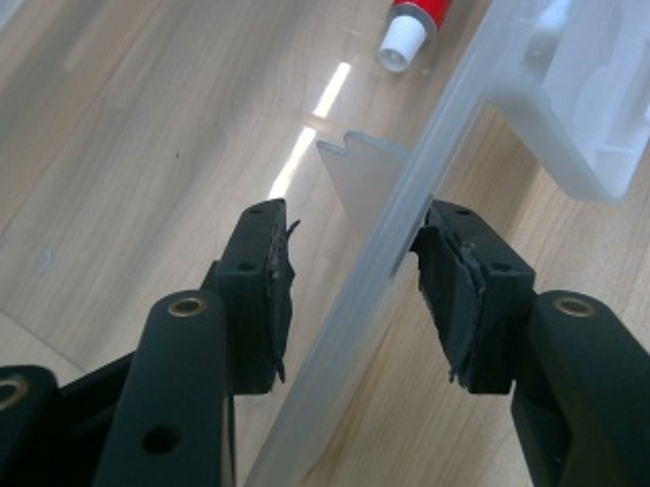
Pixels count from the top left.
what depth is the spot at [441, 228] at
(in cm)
around 9.5 centimeters
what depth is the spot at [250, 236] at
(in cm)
around 9.2 centimeters
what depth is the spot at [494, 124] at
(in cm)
around 17.3 centimeters
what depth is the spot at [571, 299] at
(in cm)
around 7.3 centimeters
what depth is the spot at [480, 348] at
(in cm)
around 7.7 centimeters
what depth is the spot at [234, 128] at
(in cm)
around 19.4 centimeters
